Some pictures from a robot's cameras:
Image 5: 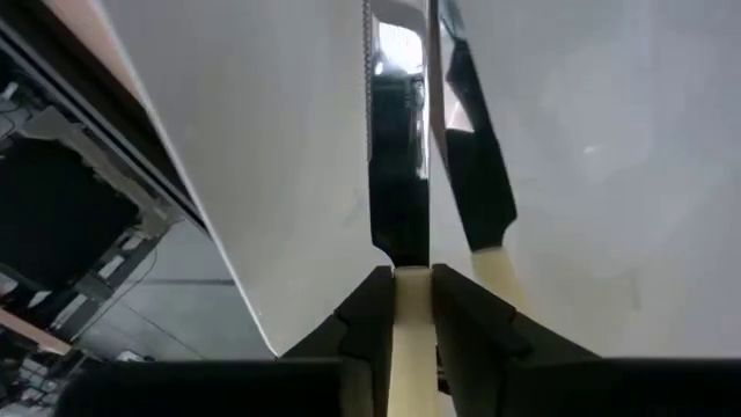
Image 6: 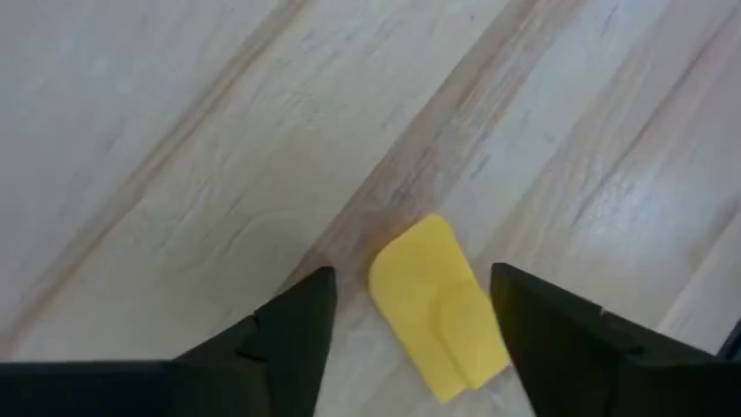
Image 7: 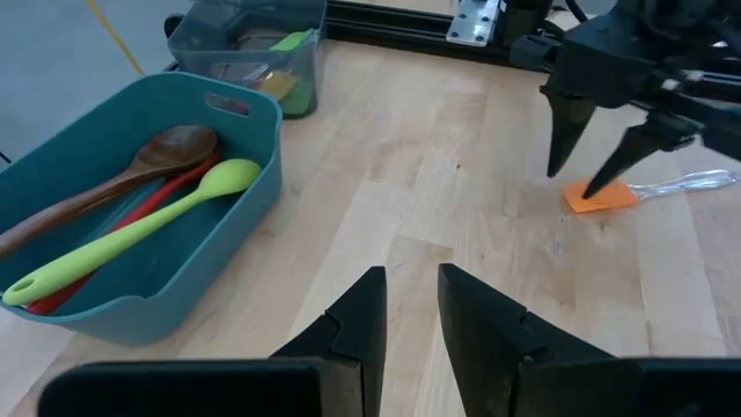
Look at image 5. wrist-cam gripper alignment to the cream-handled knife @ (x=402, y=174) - left by 0.00 metres, up by 0.03 metres
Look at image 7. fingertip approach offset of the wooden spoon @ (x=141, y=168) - 0.19 metres
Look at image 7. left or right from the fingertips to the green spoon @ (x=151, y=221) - left
